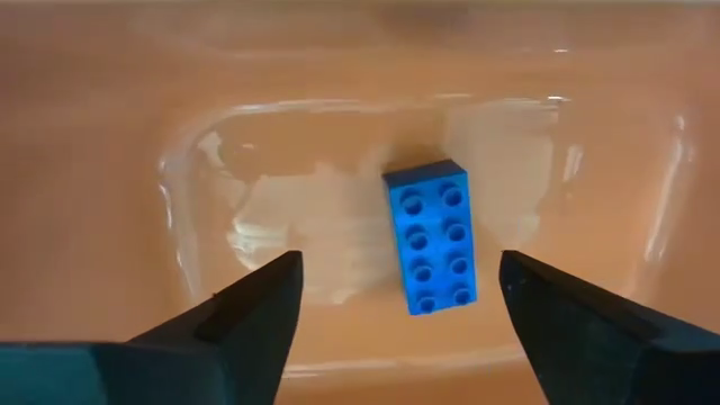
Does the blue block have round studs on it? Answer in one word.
Yes
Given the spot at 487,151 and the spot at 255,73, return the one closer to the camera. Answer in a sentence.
The spot at 255,73 sits closer.
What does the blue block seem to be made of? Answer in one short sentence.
It seems to be made of plastic.
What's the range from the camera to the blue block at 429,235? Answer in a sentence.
It's roughly 16.2 cm from the lens.
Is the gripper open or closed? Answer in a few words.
The gripper is open.
